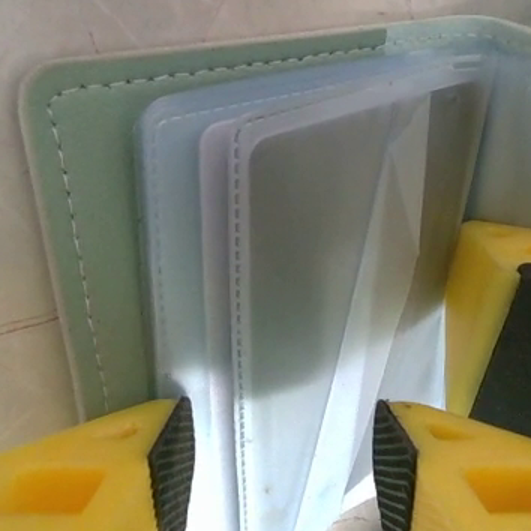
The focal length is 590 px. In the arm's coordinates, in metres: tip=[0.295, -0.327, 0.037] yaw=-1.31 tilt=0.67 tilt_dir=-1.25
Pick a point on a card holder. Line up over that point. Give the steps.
Card holder: pixel (95, 224)
Where the gripper would land: (257, 407)
Error right in the picture ≈ -0.019 m
Error up in the picture ≈ 0.037 m
Picture right, in the arm's axes = (cos(yaw), sin(yaw)) = (cos(-1.31), sin(-1.31)) = (0.258, -0.966)
Picture up, in the arm's axes = (-sin(yaw), cos(yaw)) = (0.966, 0.258)
Move = error right × picture right + error up × picture up = -0.019 × (0.258, -0.966) + 0.037 × (0.966, 0.258) = (0.031, 0.028) m
New position = tip + move = (0.295, -0.327) + (0.031, 0.028) = (0.326, -0.299) m
Distance to move = √(0.031² + 0.028²) = 0.042 m
Lined up before moving (within 0.02 m)? 0.042 ≥ 0.02, so no
